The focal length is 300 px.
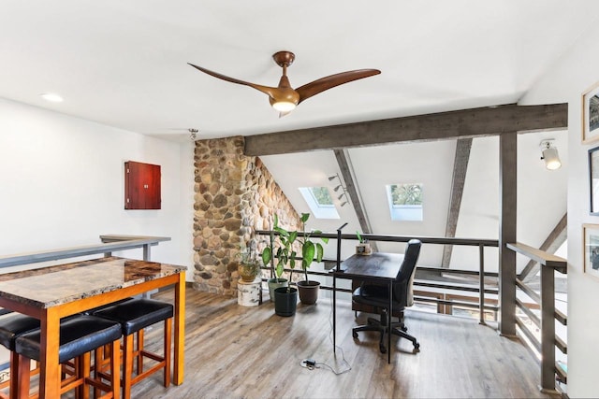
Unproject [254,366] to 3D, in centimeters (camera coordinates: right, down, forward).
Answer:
(-38, 140, 251)

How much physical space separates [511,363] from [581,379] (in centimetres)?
87

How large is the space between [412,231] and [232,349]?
4035mm

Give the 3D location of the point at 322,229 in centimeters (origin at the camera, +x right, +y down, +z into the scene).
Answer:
(50, 65, 651)

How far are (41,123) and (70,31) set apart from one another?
1.98 metres

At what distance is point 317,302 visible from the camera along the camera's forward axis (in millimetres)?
4164

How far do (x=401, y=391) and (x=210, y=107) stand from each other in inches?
120

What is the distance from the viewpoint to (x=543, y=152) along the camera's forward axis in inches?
130

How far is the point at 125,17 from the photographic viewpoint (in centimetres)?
166

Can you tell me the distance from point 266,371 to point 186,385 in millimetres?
604

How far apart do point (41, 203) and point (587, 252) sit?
4620 mm

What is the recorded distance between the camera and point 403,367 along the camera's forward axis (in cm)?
248

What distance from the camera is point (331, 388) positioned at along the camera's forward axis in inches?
87.0

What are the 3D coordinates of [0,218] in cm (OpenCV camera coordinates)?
(-288, 18, 290)

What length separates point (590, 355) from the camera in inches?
64.9

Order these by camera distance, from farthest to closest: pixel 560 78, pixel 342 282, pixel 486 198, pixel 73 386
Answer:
pixel 342 282, pixel 486 198, pixel 560 78, pixel 73 386

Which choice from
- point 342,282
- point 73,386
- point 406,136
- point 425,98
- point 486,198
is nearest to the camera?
point 73,386

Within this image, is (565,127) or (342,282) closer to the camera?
(565,127)

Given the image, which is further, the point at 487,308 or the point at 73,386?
the point at 487,308

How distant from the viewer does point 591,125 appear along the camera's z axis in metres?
1.59

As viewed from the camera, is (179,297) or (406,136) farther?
(406,136)

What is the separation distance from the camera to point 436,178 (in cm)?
452

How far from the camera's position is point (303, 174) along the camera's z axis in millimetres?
5270
